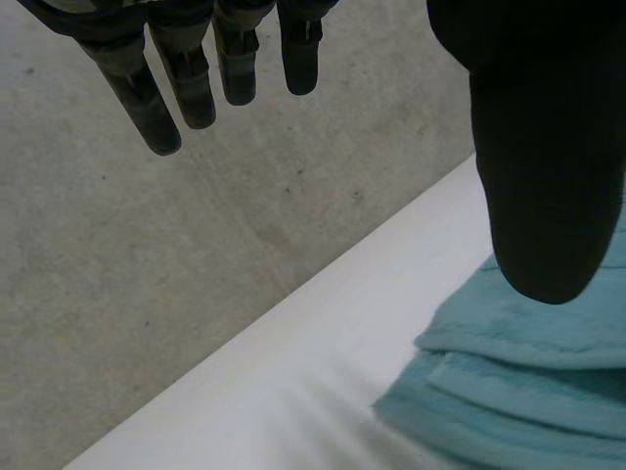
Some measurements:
What's the camera's distance to the point at (x=101, y=126)? Use cm. Leave out the unit.
Answer: 56.6
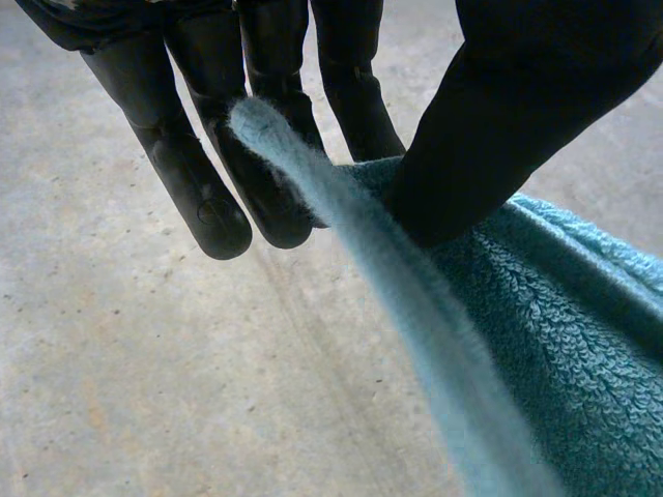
What's the camera's distance to the point at (x=166, y=341)? Use cm. Leave out the unit.
Answer: 69.1
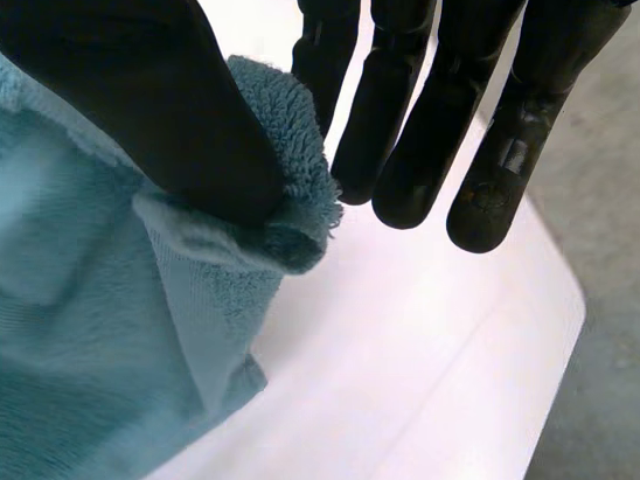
What's the camera's distance to the point at (x=639, y=161)? Use cm. Leave out the unit.
Answer: 55.5
